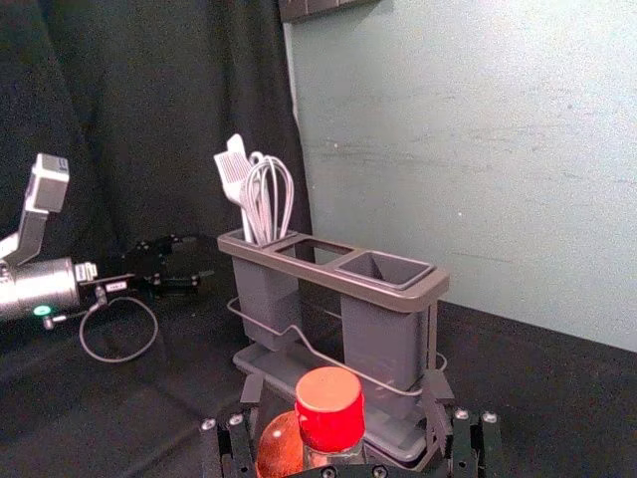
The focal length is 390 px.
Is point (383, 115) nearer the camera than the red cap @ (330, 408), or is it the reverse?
The red cap @ (330, 408)
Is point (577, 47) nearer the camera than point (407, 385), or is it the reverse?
Point (407, 385)
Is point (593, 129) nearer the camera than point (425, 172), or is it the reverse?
Point (593, 129)
